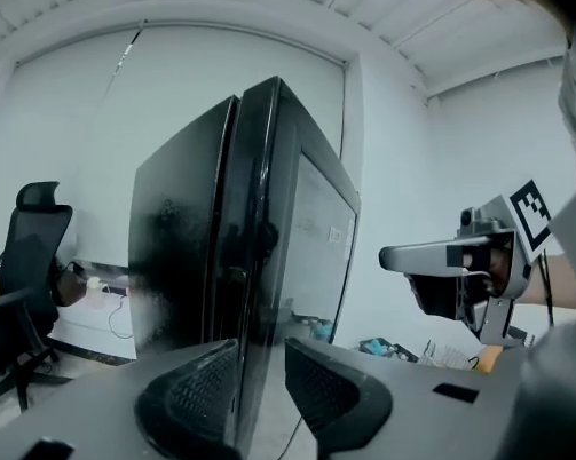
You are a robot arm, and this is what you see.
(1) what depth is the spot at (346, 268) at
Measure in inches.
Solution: 14.3 inches.
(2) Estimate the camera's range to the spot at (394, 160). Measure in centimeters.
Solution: 125.9 centimeters.
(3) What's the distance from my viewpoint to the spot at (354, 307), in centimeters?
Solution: 111.6 centimeters.
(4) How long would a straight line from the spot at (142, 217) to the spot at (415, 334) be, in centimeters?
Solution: 242.5 centimeters.
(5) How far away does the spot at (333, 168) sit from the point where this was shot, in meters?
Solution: 0.196 meters.
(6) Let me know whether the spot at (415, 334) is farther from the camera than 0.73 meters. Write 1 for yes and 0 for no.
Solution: 1
